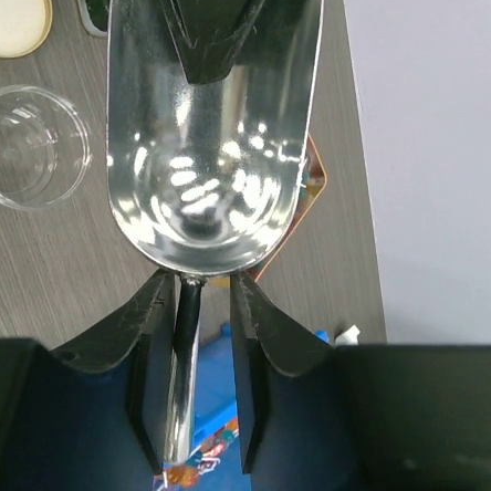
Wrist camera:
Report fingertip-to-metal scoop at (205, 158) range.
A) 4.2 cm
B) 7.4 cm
A)
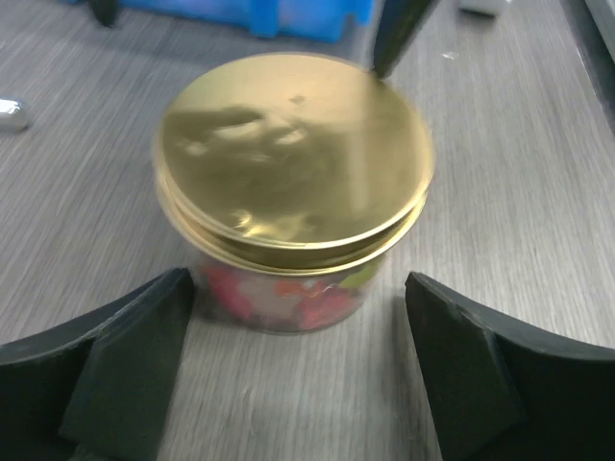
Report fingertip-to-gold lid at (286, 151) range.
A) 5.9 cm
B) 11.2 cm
A)
